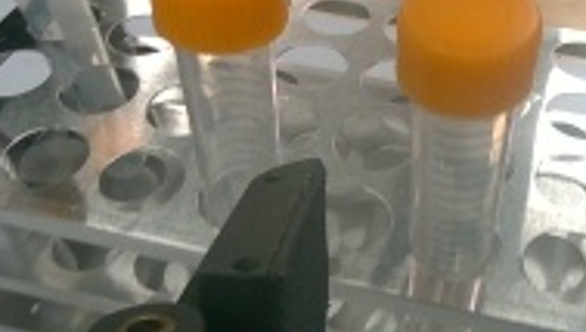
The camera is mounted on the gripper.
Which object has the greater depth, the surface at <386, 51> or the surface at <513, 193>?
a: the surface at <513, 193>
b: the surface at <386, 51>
b
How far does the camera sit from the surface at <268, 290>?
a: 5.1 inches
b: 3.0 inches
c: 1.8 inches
b
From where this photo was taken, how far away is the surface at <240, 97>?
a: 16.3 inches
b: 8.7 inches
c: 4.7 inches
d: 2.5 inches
c
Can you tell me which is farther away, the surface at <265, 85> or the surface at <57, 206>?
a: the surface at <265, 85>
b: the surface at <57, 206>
b
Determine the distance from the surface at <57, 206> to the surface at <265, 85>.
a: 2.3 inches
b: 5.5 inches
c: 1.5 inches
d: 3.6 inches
a
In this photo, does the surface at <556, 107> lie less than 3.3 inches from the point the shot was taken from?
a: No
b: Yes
a
